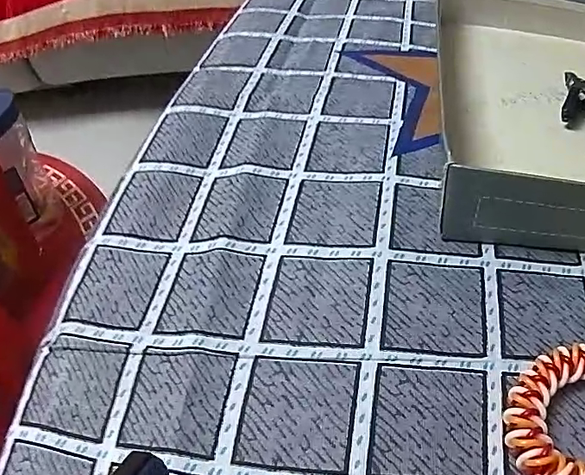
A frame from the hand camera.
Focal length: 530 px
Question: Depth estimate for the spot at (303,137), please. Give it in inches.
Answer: Depth: 9.8 inches.

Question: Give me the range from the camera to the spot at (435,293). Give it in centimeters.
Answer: That's 17.8 centimeters.

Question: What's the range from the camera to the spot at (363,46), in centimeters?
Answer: Depth: 30.9 centimeters.

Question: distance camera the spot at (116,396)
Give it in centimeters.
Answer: 16.5 centimeters from the camera.

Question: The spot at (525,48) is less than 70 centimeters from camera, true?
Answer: Yes.

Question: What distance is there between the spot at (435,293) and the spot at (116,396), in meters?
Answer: Somewhere around 0.114 meters.

